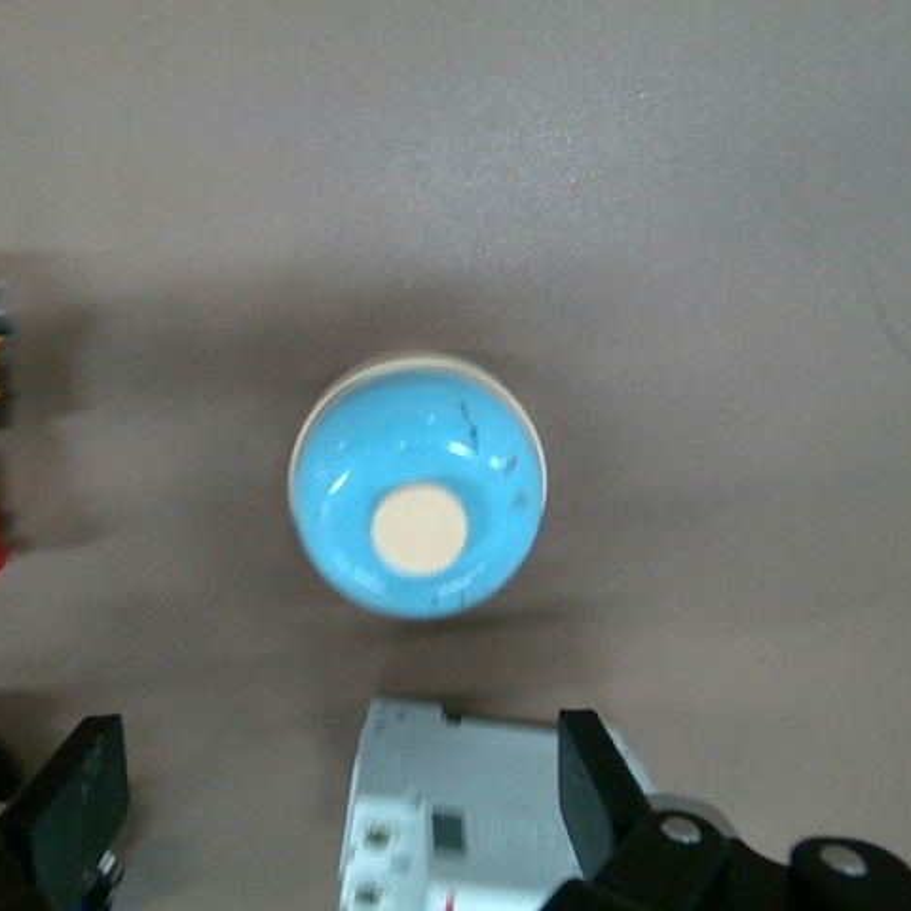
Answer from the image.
Operator: Would a 3cm gap between the fingers be too small for the blue bell?
Robot: yes
Operator: To reach the breaker in this image, which way should the blue bell go vertically?
Robot: down
